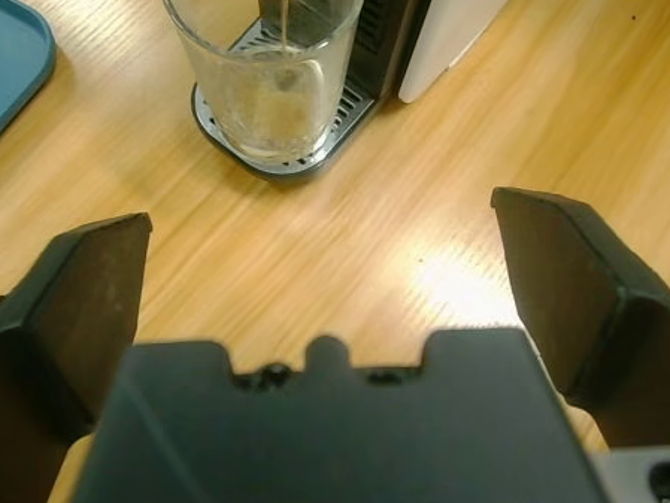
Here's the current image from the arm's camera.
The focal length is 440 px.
Find the depth of the spot at (x=646, y=209). Answer: It's roughly 27 cm from the lens.
Find the depth of the spot at (x=90, y=70). Answer: It's roughly 26 cm from the lens.
Find the depth of the spot at (x=649, y=144). Answer: It's roughly 28 cm from the lens.
Find the depth of the spot at (x=373, y=55). Answer: It's roughly 22 cm from the lens.
Find the depth of the spot at (x=502, y=96). Answer: It's roughly 28 cm from the lens.
Find the depth of the spot at (x=399, y=14). Answer: It's roughly 19 cm from the lens.
From the camera, how far is the spot at (x=652, y=394)? Answer: 7 cm from the camera.
